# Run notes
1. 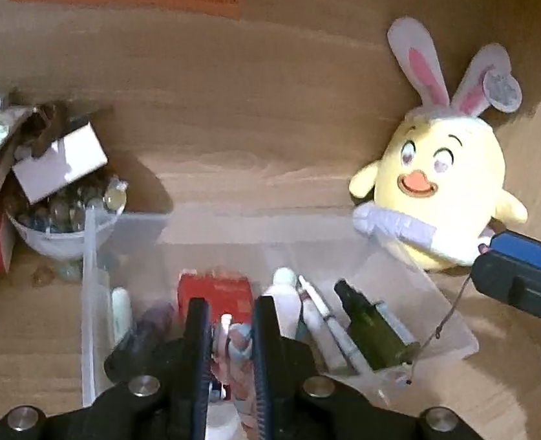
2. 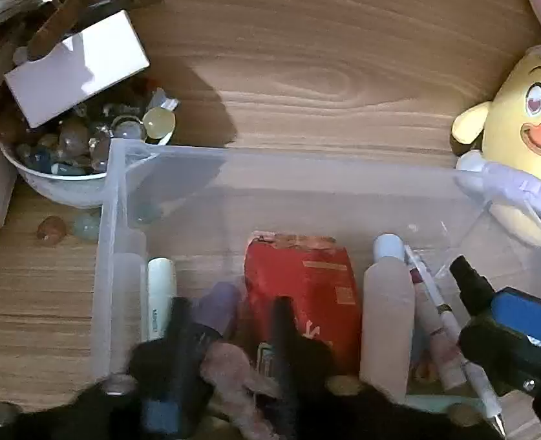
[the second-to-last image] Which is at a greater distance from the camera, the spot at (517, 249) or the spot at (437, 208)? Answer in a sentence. Depth comparison of the spot at (517, 249) and the spot at (437, 208): the farther is the spot at (437, 208).
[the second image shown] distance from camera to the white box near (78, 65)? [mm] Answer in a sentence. The depth at the white box near (78, 65) is 170 mm.
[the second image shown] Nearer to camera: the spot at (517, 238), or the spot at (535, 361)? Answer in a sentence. Between the spot at (517, 238) and the spot at (535, 361), the one more in the foreground is the spot at (535, 361).
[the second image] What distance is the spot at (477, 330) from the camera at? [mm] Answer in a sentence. From where the picture was taken, the spot at (477, 330) is about 145 mm away.
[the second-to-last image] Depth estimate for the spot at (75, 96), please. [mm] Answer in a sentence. The distance between the lens and the spot at (75, 96) is 312 mm.
